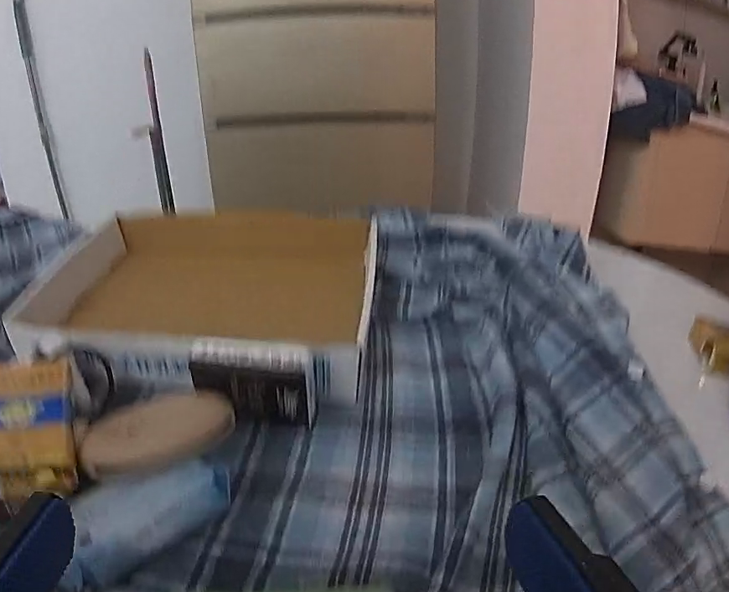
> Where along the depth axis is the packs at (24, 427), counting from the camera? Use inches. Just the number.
8.1
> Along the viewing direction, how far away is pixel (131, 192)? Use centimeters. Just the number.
167.2
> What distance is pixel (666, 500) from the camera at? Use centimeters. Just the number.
21.6
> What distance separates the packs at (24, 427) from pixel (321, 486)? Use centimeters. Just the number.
15.4
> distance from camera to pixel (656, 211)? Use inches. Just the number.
52.7
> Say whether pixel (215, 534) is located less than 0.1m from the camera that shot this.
No.
